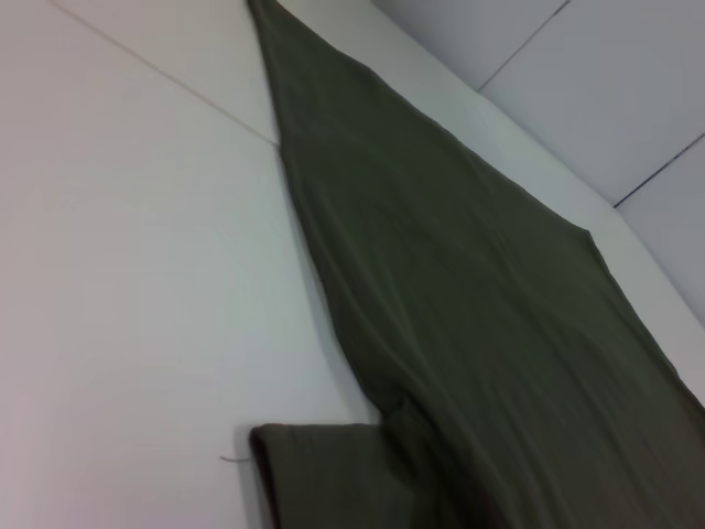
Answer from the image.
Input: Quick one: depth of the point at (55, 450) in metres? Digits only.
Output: 0.175
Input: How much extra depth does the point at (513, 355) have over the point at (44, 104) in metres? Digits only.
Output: 0.153
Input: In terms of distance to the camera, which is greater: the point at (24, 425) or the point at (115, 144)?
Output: point at (115, 144)
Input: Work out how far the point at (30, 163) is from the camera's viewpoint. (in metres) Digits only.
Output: 0.240
